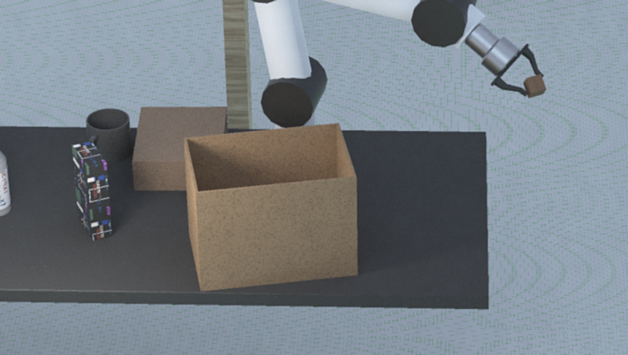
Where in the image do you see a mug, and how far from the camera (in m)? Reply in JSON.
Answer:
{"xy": [110, 134], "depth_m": 4.858}

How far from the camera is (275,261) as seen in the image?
176.92 inches

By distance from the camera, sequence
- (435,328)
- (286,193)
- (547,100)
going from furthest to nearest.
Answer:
(547,100) > (435,328) > (286,193)

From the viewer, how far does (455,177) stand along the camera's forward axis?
4826 millimetres

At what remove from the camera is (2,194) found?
471.5cm

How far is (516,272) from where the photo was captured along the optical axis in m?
5.769

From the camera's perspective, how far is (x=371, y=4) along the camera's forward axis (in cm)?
461.8

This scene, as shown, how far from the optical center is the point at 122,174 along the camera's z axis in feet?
15.941

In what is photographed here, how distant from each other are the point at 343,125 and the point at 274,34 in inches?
67.25

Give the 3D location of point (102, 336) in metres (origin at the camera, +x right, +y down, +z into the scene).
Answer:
(-0.494, 0.373, 5.577)

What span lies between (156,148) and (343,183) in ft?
1.774

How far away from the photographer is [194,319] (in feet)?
18.472

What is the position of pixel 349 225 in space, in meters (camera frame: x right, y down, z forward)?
(0.067, 0.091, 4.478)

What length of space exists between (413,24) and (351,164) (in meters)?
0.338

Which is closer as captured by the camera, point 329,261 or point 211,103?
point 329,261

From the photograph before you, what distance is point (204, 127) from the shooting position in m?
4.876

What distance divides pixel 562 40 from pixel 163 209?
7.473 ft

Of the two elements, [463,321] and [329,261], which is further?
[463,321]
